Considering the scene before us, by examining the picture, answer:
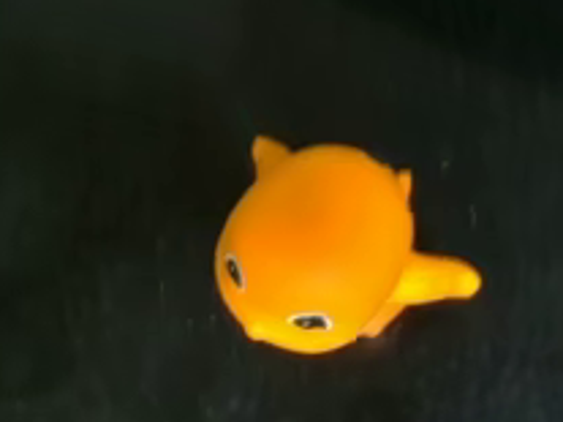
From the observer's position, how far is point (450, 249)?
405 millimetres

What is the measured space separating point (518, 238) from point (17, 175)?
23.9 cm

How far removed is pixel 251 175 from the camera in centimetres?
42.0

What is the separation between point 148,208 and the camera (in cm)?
42.0

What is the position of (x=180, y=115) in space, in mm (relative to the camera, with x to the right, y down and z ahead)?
(-50, -47, 431)

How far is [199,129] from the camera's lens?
42.8 cm

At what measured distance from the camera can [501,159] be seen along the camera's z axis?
413 millimetres

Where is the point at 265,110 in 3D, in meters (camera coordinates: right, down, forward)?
(-0.009, -0.049, 0.428)

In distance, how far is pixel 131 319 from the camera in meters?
0.406

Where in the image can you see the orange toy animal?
[316,249]

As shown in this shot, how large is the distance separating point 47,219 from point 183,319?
8.4cm

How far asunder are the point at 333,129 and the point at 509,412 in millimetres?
147

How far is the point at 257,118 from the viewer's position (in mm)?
428

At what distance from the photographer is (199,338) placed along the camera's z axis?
1.317ft

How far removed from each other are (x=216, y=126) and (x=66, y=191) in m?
0.080
